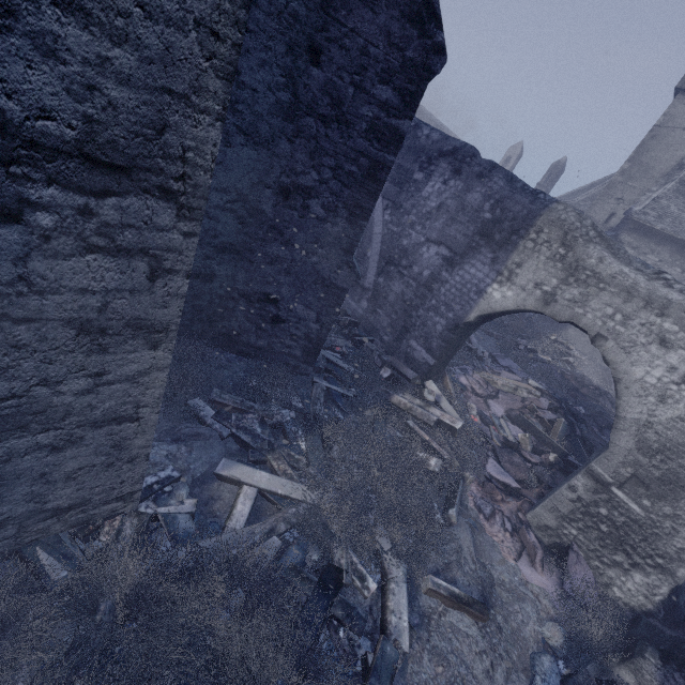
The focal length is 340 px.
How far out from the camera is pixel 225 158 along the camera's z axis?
13.4ft

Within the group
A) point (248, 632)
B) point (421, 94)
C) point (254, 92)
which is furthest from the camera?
point (421, 94)

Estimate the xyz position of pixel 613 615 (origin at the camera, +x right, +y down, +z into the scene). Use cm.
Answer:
(377, 380, 475)

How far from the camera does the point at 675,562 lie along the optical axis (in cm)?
432

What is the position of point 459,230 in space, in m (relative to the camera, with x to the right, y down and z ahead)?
(2.20, -2.10, 6.44)

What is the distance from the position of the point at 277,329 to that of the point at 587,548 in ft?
18.8

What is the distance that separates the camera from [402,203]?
7.33 m

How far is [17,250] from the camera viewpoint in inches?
58.5

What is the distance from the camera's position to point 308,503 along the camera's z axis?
3.84m

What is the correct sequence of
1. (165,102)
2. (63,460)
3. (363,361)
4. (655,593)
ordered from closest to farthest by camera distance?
(165,102) → (63,460) → (655,593) → (363,361)

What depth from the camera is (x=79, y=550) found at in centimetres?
278

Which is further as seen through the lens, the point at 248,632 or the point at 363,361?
the point at 363,361

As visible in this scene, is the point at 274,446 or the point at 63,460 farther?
the point at 274,446

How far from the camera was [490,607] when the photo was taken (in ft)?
13.5

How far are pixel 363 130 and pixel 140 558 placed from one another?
507 cm

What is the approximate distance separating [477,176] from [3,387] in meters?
6.94

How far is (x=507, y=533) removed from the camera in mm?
5176

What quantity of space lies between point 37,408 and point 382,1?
16.2 ft

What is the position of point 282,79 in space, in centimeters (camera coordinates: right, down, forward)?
(-69, -301, 393)

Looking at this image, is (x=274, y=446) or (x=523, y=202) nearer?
(x=274, y=446)

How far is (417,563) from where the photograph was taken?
3803mm

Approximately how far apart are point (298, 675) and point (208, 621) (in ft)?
2.84

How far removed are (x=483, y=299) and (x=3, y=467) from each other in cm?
632
